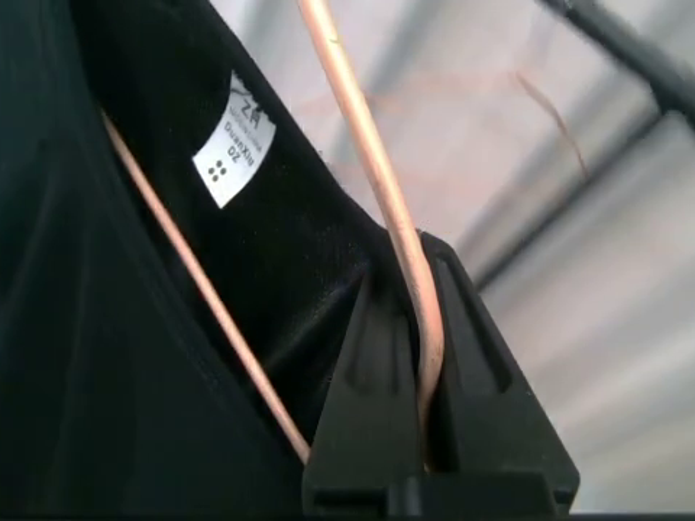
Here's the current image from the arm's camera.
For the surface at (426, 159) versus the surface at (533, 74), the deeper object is the surface at (426, 159).
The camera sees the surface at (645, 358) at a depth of 109 cm.
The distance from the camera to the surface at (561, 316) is 118 cm.
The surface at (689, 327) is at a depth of 100 cm.
